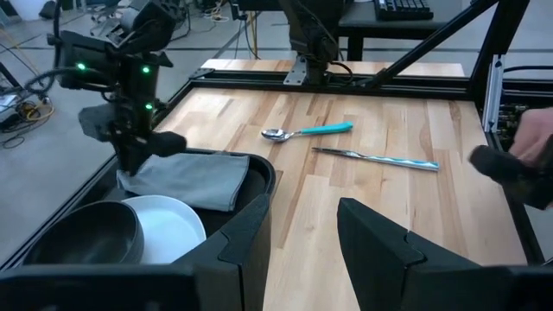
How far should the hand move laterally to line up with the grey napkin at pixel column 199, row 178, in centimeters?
left 16.0
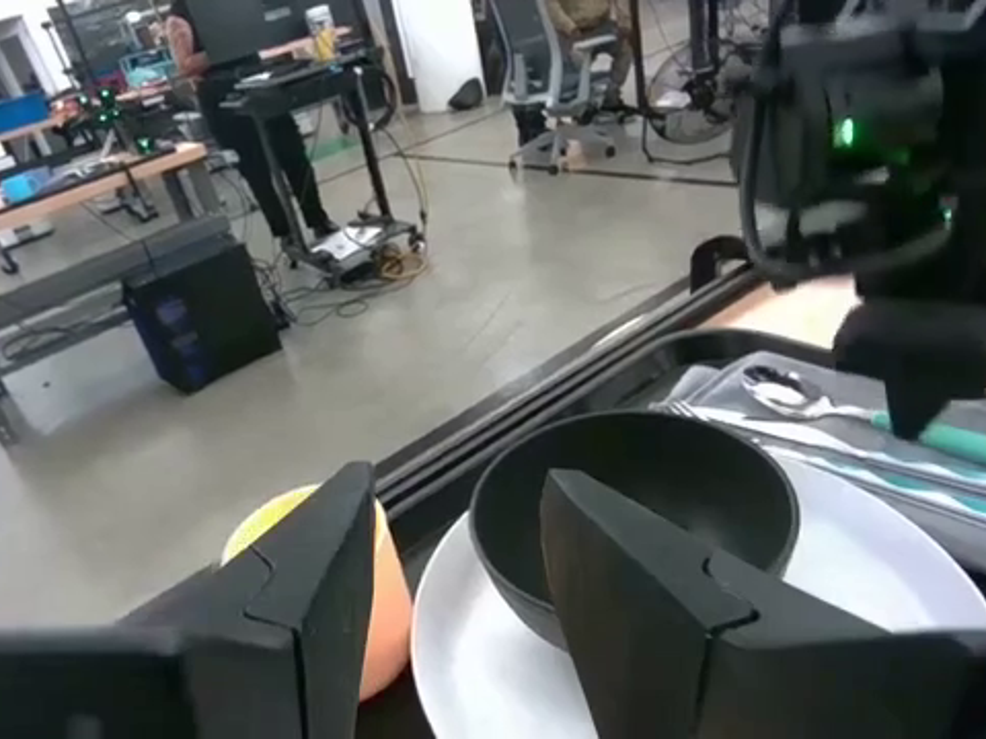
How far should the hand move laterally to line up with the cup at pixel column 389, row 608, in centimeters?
left 1.5
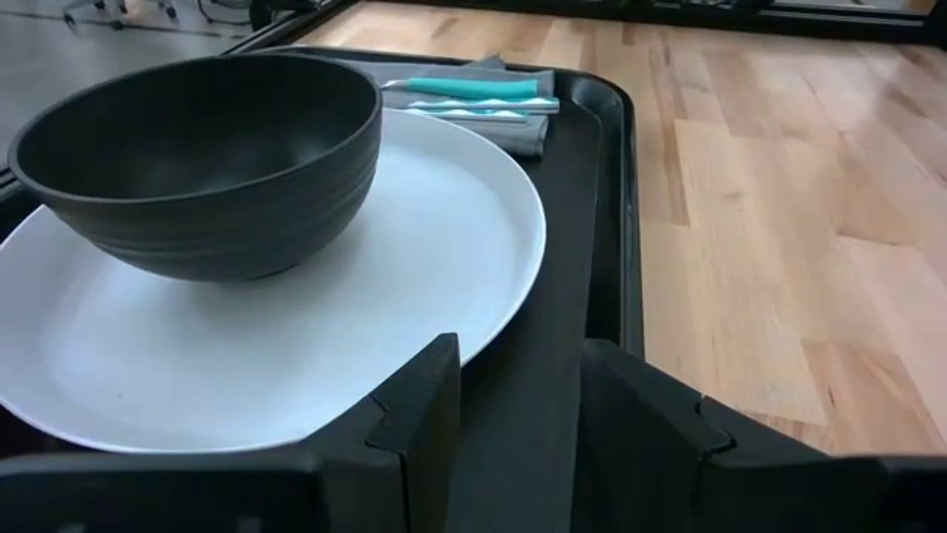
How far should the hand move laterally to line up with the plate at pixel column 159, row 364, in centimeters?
left 13.4
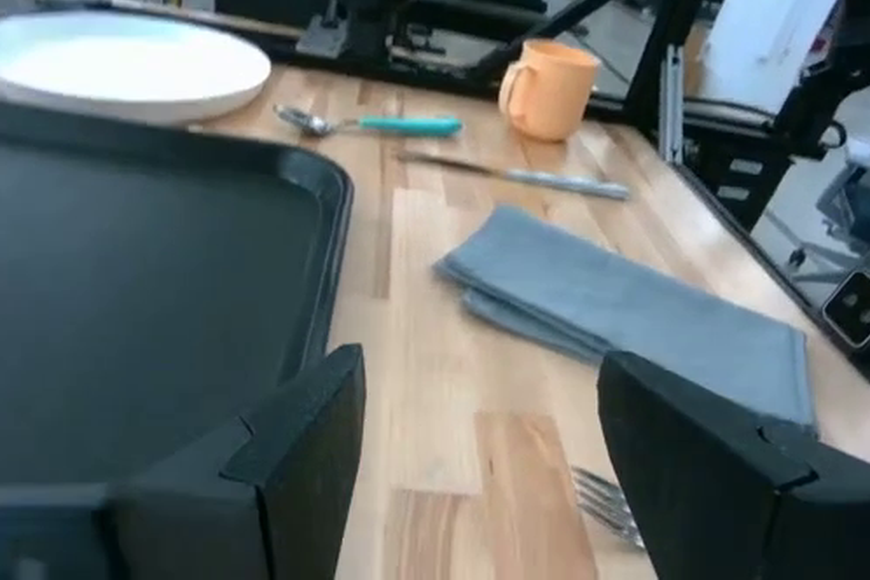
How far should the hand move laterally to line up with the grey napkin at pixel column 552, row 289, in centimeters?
right 5.5
